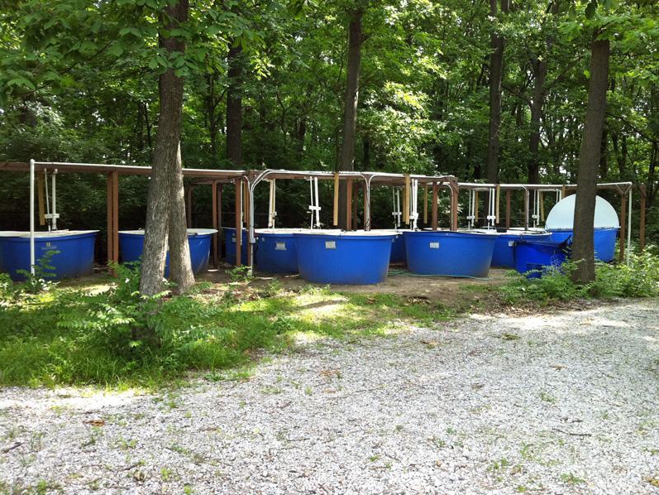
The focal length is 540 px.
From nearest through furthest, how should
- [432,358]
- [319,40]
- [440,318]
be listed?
[432,358]
[440,318]
[319,40]

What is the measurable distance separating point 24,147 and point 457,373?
11.9 metres

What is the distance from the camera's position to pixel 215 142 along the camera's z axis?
2155 centimetres

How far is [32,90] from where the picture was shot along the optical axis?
445cm

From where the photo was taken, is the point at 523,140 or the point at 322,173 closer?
the point at 322,173

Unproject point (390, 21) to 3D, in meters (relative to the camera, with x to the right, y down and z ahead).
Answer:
(1.60, -5.90, 14.21)

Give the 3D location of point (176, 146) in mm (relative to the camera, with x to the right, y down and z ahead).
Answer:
(-1557, -1031, 5548)

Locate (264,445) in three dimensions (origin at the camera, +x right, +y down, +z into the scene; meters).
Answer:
(-0.42, 1.29, 3.54)

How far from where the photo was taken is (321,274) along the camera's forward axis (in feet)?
35.9

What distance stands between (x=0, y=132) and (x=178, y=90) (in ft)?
31.9

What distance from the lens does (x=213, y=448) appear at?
347cm

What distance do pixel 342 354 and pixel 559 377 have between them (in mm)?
2201

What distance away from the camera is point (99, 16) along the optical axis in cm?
463

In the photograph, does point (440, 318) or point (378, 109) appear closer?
point (440, 318)

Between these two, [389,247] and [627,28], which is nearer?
[627,28]

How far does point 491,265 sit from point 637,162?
17.8 m

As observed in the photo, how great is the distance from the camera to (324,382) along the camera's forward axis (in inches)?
197

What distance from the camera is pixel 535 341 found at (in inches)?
265

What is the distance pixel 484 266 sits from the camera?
12638mm

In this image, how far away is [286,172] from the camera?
11704 millimetres

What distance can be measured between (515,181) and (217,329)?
23.1 metres

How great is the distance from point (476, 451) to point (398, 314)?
15.9 feet

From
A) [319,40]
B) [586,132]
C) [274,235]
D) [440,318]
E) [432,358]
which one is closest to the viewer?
[432,358]
